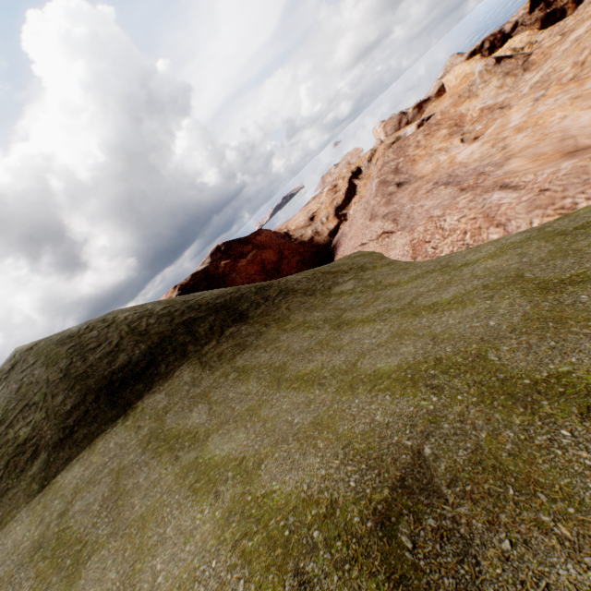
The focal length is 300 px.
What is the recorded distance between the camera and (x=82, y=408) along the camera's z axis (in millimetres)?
11609

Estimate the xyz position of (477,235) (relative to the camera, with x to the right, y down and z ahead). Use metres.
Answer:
(7.00, -2.29, 11.34)

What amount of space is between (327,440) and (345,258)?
58.3 ft

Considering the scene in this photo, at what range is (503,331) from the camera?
5309 millimetres

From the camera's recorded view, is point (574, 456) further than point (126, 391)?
No

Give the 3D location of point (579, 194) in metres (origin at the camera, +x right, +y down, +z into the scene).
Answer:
(8.71, -3.10, 9.06)

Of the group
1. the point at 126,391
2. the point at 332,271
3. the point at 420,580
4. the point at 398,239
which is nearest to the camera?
the point at 420,580

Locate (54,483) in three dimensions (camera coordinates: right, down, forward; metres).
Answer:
(-7.79, 6.09, 9.57)

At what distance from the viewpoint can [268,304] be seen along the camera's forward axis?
50.6 ft

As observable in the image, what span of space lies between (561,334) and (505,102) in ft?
98.0

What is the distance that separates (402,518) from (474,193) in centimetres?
1322

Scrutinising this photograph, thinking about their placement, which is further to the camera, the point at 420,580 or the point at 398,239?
the point at 398,239

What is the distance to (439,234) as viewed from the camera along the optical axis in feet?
43.7

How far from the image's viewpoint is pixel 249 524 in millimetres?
3951

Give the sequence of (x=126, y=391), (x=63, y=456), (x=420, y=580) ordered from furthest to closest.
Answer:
(x=126, y=391) > (x=63, y=456) > (x=420, y=580)

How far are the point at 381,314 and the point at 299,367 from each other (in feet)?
10.5

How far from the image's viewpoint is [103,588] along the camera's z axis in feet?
16.4

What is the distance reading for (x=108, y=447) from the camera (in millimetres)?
9797

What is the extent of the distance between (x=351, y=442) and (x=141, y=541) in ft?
14.9

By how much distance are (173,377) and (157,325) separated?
3.90 metres

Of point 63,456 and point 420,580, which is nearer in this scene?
point 420,580

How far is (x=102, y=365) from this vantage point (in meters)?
13.2

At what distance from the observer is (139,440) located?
930 cm
